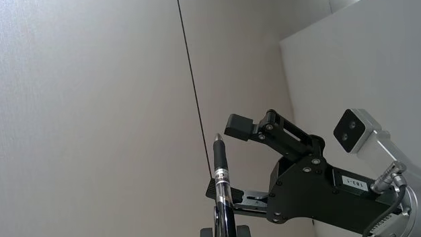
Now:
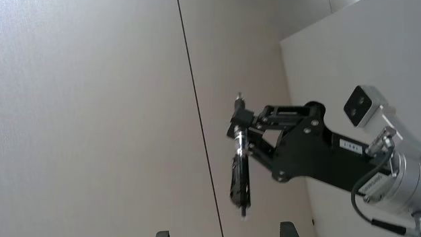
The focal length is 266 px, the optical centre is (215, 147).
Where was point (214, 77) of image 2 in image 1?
[214, 77]
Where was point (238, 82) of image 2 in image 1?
[238, 82]
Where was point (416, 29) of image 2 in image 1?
[416, 29]
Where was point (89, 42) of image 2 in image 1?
[89, 42]
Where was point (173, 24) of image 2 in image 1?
[173, 24]
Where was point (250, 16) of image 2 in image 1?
[250, 16]
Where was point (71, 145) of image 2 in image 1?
[71, 144]
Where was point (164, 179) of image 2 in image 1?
[163, 179]
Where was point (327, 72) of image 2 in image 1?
[327, 72]
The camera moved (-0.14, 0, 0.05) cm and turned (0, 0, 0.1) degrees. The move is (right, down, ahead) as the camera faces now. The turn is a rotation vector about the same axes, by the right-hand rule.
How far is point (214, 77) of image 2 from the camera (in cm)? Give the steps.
Match in image 1: (214, 77)
Lens distortion: small
Without the rotation = (214, 77) rotated by (0, 0, -0.1) degrees = (214, 77)
Disparity in x = 214 - 214 = 0 px, too small to triangulate
Estimated depth ~ 65.3 cm
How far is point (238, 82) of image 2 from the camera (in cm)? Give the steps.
Match in image 1: (238, 82)
Lens distortion: small
Without the rotation = (238, 82) rotated by (0, 0, -0.1) degrees = (238, 82)
Disparity in x = 238 - 238 = 0 px, too small to triangulate
Estimated depth ~ 71.1 cm
